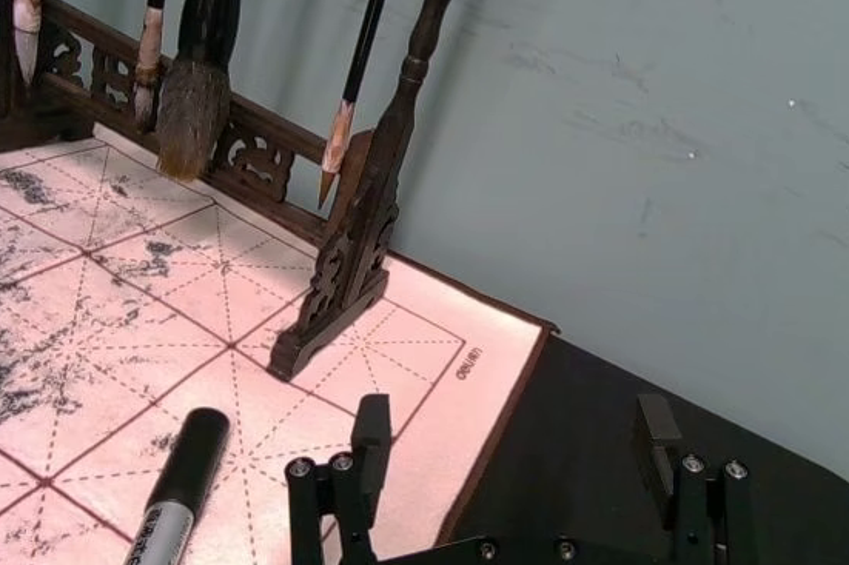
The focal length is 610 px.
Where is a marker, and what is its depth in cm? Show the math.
Location: (174, 505)
Endpoints: (150, 494), (199, 513)
Size in pixels = √((199 - 150)² + (513 - 494)²) = 53 px
Physical size ≈ 1.9 cm
Depth = focal length × physical size / size in pixels = 610 × 1.9 / 53 = 21.9 cm
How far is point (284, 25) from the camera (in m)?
0.43
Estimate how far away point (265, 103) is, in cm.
45.1
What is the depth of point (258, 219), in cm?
42.5
